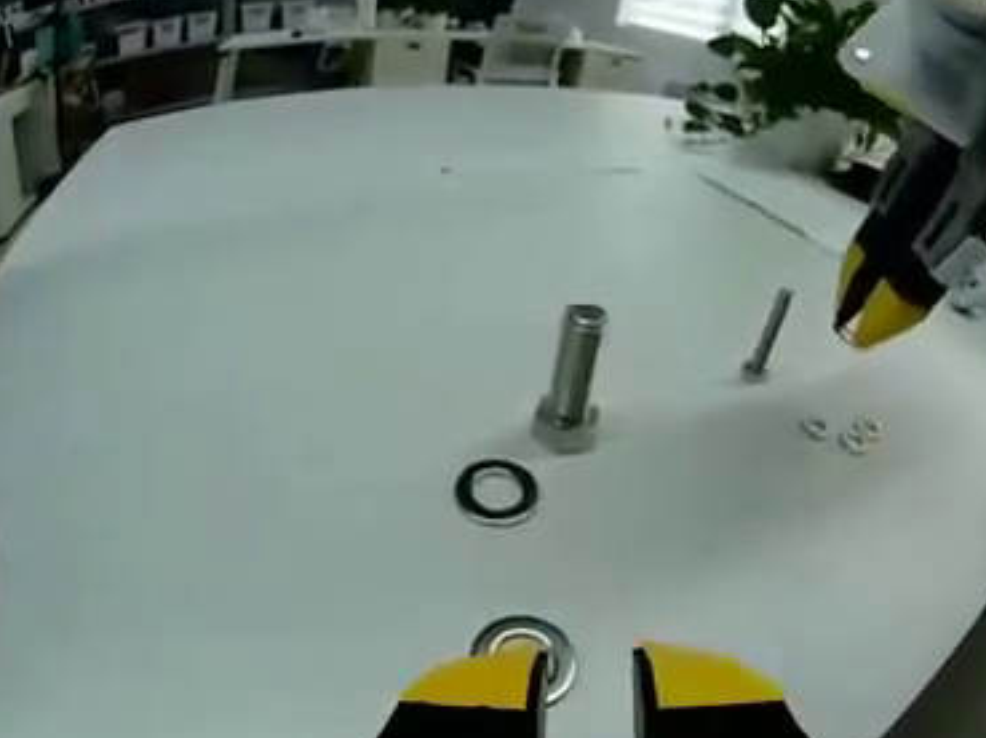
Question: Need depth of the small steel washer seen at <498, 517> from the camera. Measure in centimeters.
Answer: 23.0cm

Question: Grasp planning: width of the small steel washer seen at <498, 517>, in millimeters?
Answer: 36mm

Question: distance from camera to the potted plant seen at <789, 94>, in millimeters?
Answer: 841mm

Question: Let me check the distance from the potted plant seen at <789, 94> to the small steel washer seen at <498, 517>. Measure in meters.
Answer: 0.937m

